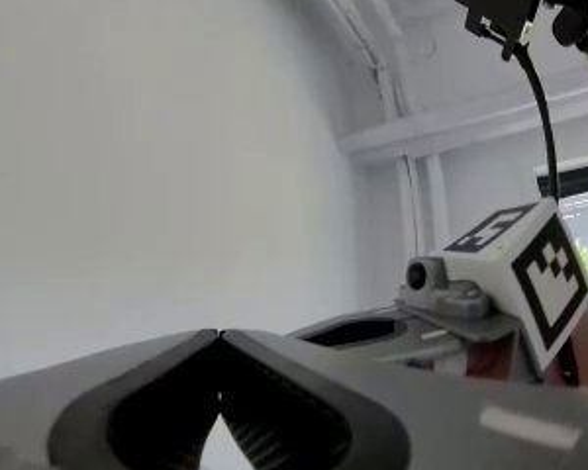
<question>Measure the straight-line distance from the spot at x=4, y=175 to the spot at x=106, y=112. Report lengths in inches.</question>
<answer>Around 12.7 in, point to point.</answer>
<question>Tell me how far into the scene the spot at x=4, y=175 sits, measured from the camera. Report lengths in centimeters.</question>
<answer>Estimated at 42.9 cm.</answer>
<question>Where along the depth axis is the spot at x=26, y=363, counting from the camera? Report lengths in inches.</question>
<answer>18.6 in.</answer>
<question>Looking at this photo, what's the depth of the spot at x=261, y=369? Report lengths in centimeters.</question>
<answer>About 8.3 cm.</answer>
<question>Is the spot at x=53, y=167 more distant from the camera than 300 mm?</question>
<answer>yes</answer>
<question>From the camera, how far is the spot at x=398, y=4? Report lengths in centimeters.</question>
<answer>Depth: 189.1 cm.</answer>
